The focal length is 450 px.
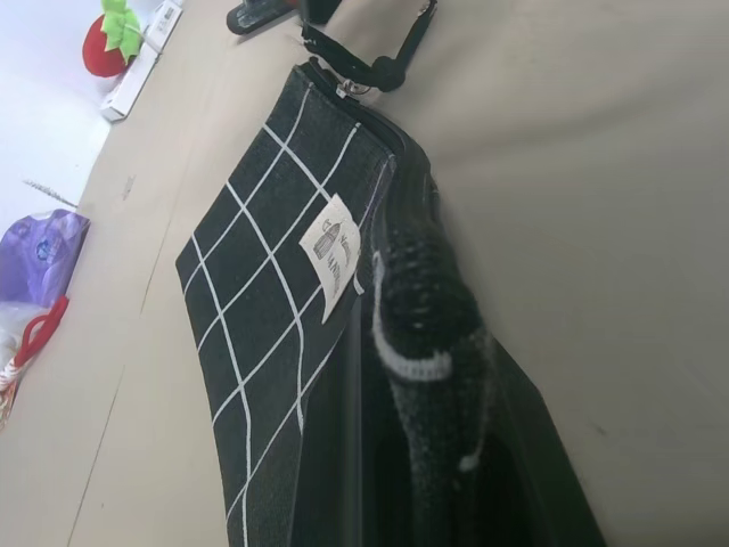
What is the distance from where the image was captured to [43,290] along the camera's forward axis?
44.8cm

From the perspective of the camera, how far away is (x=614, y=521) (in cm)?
7.2

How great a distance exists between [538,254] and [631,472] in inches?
1.89

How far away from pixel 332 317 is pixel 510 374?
0.074 metres

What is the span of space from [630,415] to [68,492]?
11.61 inches

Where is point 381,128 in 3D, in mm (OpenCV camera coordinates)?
(6, -52, 156)

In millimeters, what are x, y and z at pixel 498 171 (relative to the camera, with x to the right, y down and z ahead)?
(37, -28, 121)

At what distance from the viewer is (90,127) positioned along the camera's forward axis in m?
0.655

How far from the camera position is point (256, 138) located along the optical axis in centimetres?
23.4

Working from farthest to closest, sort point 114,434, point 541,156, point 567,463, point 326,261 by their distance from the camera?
1. point 114,434
2. point 326,261
3. point 541,156
4. point 567,463

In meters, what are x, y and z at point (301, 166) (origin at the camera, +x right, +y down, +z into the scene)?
(-0.026, -0.047, 0.192)

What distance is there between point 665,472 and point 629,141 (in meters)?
0.068

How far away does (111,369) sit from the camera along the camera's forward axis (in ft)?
0.920

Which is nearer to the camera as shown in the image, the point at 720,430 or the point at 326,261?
the point at 720,430

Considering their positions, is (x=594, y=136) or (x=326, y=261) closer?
(x=594, y=136)

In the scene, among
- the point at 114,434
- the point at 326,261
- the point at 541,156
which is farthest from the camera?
the point at 114,434

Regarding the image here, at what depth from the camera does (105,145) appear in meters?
0.651

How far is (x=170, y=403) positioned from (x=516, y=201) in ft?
0.580

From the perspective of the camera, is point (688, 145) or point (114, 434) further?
point (114, 434)

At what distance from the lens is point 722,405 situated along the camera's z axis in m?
0.069

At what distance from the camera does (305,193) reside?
7.24 inches

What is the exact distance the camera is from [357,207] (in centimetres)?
15.1

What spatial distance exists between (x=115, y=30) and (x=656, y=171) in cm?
70.1
